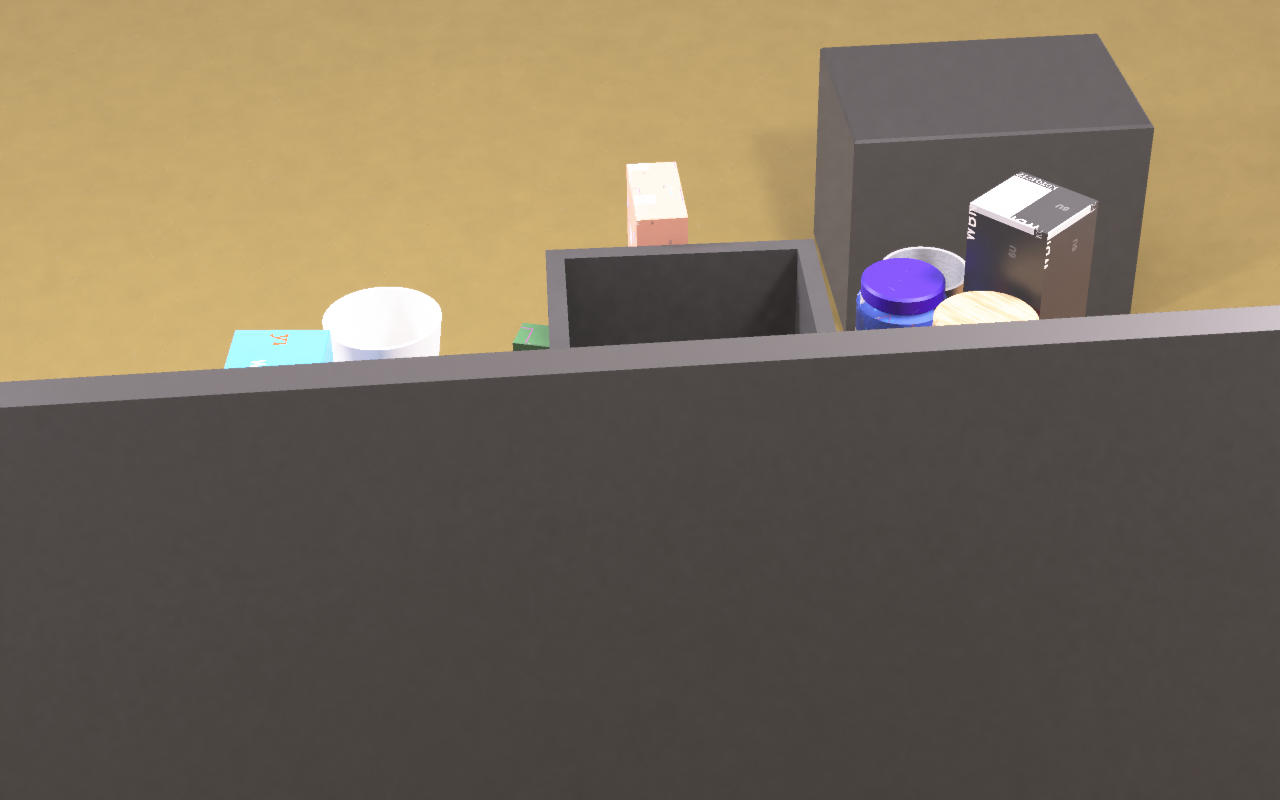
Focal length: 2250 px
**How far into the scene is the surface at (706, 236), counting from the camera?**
3.58 m or so.

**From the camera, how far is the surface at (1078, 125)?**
3.17 m.

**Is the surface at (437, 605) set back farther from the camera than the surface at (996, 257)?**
no

